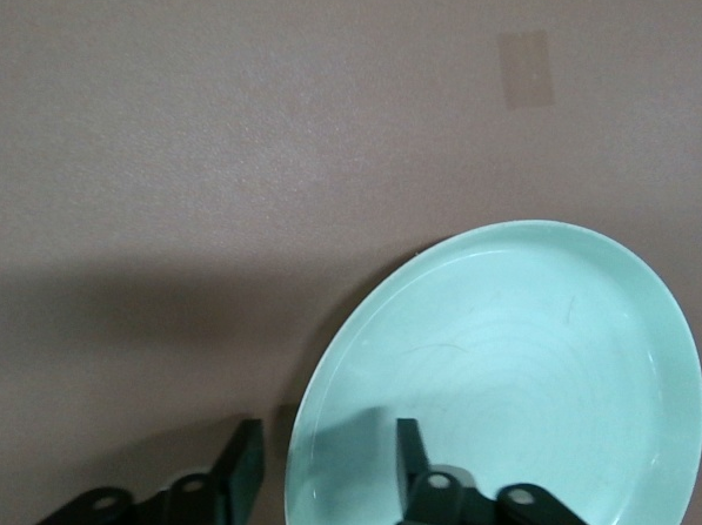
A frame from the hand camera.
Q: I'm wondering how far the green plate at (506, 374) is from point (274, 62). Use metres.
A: 0.147 metres
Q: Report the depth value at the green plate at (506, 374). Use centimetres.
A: 18.4 centimetres
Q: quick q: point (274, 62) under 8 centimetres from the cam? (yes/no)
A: no
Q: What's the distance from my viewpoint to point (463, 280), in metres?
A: 0.175 metres
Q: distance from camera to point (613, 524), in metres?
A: 0.202 metres
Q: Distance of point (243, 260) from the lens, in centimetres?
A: 15.6 centimetres
